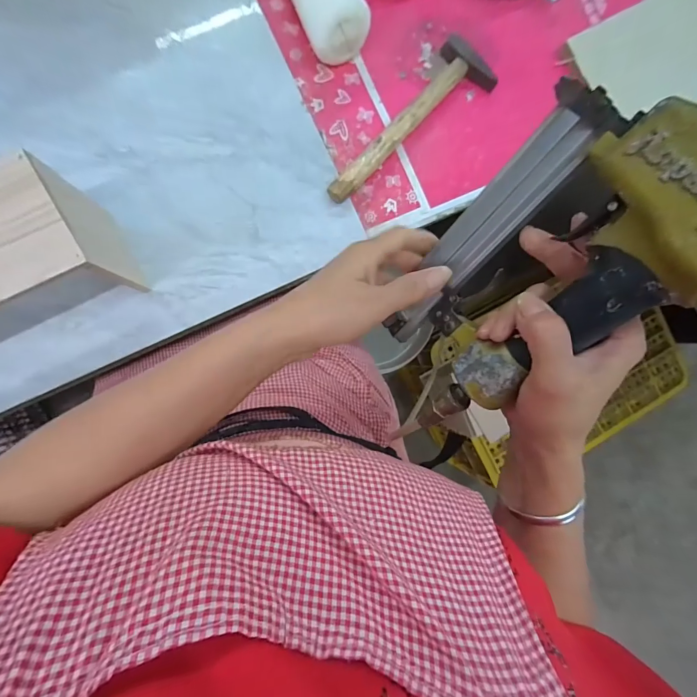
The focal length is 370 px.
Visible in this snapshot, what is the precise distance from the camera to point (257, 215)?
1.283 feet

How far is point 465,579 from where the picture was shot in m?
0.181

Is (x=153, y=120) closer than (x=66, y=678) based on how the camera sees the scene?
No

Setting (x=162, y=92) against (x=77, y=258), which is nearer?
(x=77, y=258)

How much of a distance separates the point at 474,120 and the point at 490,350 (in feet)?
1.111

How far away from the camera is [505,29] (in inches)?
18.01

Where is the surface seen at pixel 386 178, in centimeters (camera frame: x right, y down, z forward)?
(4.4, -19.5, 42.3)

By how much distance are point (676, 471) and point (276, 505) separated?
66.11 inches

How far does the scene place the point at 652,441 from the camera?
1.294 metres

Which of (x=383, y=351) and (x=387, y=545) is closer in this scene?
(x=387, y=545)

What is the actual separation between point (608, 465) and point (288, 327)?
4.789 ft

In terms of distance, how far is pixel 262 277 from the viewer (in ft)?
1.279

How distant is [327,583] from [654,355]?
1103mm

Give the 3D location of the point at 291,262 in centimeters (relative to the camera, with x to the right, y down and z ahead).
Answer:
(-6.1, -9.2, 39.2)

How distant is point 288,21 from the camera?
16.45 inches

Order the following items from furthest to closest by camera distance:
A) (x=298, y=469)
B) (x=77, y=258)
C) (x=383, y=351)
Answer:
(x=383, y=351) → (x=77, y=258) → (x=298, y=469)

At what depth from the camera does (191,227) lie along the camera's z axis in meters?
0.382

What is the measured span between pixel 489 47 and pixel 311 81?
228 millimetres

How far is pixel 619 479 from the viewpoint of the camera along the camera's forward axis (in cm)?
127.7

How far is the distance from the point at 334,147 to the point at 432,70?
0.529 feet

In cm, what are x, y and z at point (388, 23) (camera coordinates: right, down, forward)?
(4.6, -37.4, 42.4)

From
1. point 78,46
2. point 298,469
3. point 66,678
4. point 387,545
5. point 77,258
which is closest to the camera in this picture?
point 66,678

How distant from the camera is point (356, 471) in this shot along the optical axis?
215mm
